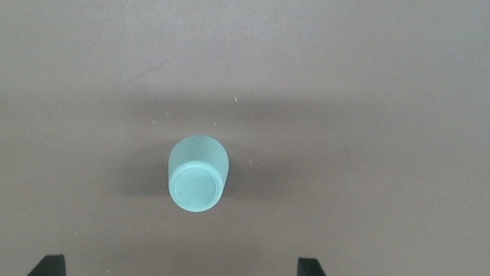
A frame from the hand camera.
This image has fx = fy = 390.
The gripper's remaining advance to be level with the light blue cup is 24.9 centimeters.
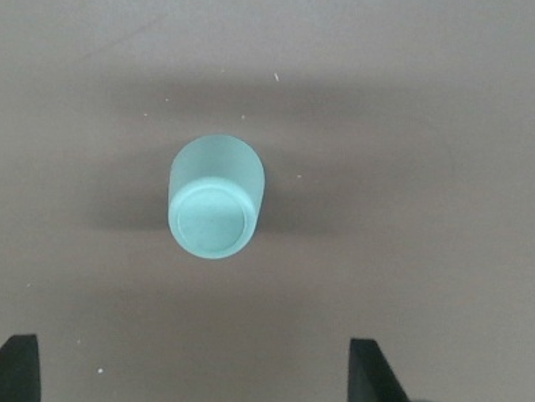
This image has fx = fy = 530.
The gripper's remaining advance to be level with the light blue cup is 18.5 centimeters.
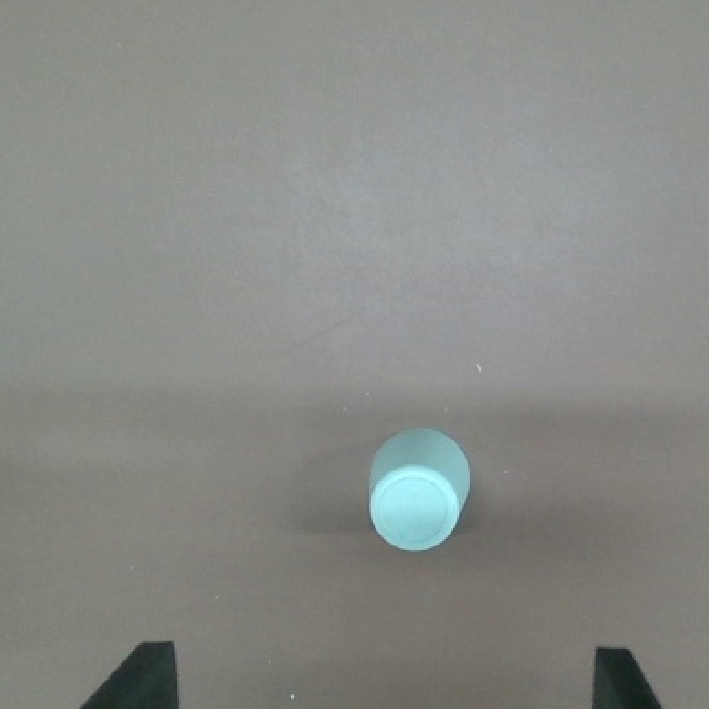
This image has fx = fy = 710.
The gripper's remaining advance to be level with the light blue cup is 28.3 centimeters.
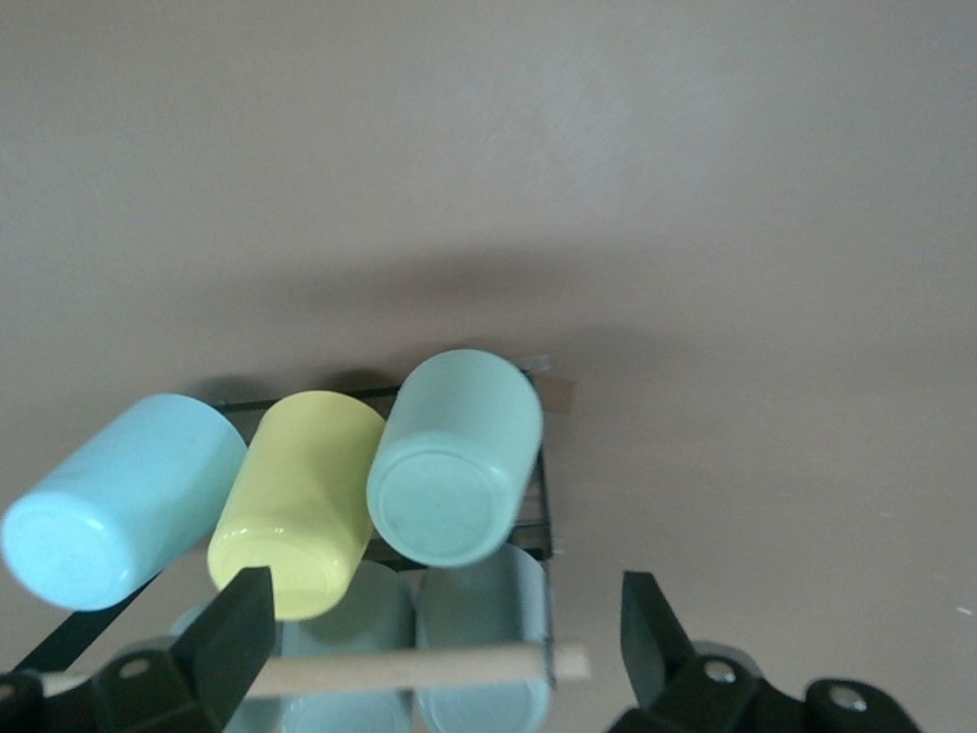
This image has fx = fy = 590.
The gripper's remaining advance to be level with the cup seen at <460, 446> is 5.6 centimeters.
